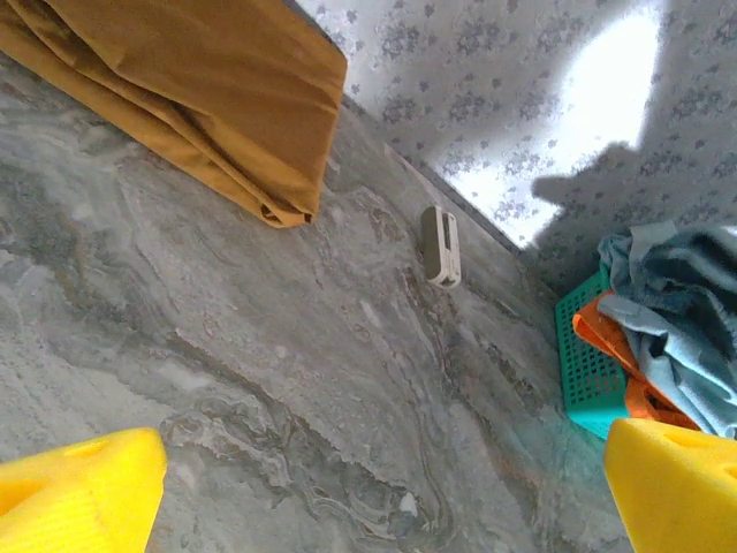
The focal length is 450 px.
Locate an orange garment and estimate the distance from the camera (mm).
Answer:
(598, 334), 555 mm

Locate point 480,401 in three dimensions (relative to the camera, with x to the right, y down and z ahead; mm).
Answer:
(123, 143, 520)

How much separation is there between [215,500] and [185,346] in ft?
0.351

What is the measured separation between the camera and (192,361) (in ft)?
1.064

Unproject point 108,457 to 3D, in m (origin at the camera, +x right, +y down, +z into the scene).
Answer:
(-0.045, 0.031, 0.076)

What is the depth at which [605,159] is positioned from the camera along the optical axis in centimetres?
59.1

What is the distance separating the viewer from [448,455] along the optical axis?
1.490ft

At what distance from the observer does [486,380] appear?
54.3 centimetres

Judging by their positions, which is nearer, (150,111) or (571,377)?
(150,111)

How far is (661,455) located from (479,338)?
50.1cm

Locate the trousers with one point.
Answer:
(681, 310)

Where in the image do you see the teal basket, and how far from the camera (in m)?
(586,365), 0.620 m

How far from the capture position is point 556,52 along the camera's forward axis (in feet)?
1.633

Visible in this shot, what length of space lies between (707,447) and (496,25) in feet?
1.698

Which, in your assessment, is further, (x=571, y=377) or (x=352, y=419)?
(x=571, y=377)

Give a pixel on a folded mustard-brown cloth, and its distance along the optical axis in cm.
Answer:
(197, 92), 36.8 cm

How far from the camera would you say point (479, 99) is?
0.556 m

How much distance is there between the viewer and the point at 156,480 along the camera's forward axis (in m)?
0.091

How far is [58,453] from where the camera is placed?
7.9 centimetres

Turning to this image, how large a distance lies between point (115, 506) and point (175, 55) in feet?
1.271

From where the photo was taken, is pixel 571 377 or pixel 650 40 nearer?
pixel 650 40
